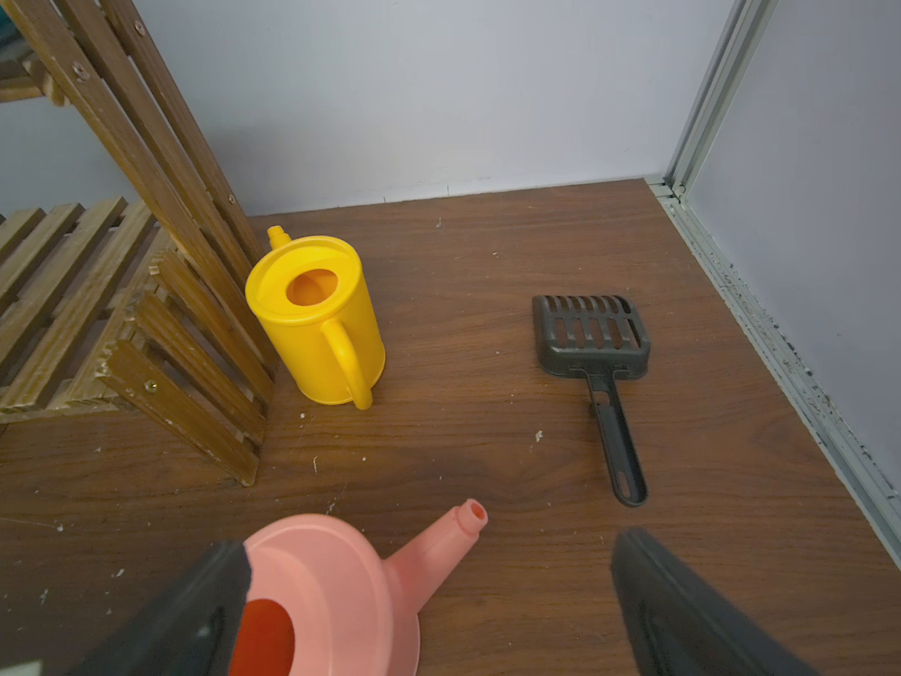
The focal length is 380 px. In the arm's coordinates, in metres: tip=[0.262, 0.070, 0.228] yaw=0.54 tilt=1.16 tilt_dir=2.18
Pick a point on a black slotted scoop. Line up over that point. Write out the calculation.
Black slotted scoop: pixel (593, 343)
Spot straight below the gripper: (470, 634)
Gap right in the picture ≈ 0.127 m
Gap up in the picture ≈ 0.193 m
Picture right, in the arm's axes = (cos(yaw), sin(yaw)) = (cos(0.54), sin(0.54)) = (0.858, 0.514)
Picture up, in the arm's axes = (-sin(yaw), cos(yaw)) = (-0.514, 0.858)
Move = gap right × picture right + gap up × picture up = 0.127 × (0.858, 0.514) + 0.193 × (-0.514, 0.858) = (0.010, 0.231) m
Target = tip + move = (0.262, 0.070) + (0.010, 0.231) = (0.272, 0.301) m
Length of the move = √(0.010² + 0.231²) = 0.231 m
Lined up to begin with (within 0.02 m)? 0.231 ≥ 0.02, so no
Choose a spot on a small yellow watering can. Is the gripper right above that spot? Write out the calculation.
Small yellow watering can: pixel (319, 289)
Spot straight below the gripper: (470, 634)
Gap right in the picture ≈ -0.105 m
Gap up in the picture ≈ 0.218 m
Picture right, in the arm's axes = (cos(yaw), sin(yaw)) = (cos(0.54), sin(0.54)) = (0.858, 0.514)
Picture up, in the arm's axes = (-sin(yaw), cos(yaw)) = (-0.514, 0.858)
Move = gap right × picture right + gap up × picture up = -0.105 × (0.858, 0.514) + 0.218 × (-0.514, 0.858) = (-0.202, 0.133) m
Target = tip + move = (0.262, 0.070) + (-0.202, 0.133) = (0.060, 0.203) m
Length of the move = √((-0.202)² + 0.133²) = 0.242 m
Lined up (within 0.02 m)? 0.242 ≥ 0.02, so no
